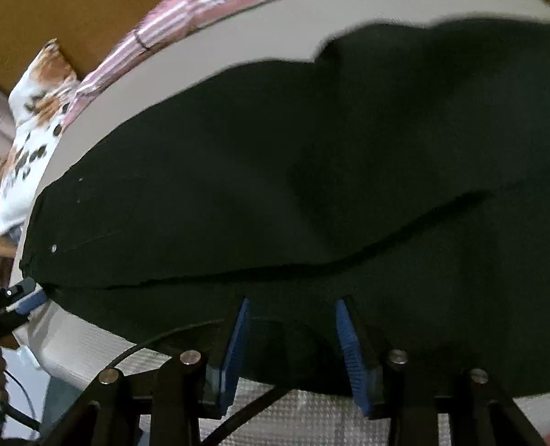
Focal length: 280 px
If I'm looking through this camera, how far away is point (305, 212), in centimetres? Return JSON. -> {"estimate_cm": 15.7}
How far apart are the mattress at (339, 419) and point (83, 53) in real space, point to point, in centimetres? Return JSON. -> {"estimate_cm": 104.1}
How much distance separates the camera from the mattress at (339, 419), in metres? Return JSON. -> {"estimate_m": 0.114}
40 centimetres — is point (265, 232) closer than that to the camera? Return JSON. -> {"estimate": true}
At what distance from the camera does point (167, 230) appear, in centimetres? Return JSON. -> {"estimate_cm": 19.8}
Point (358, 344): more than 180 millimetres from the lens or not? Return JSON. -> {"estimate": false}
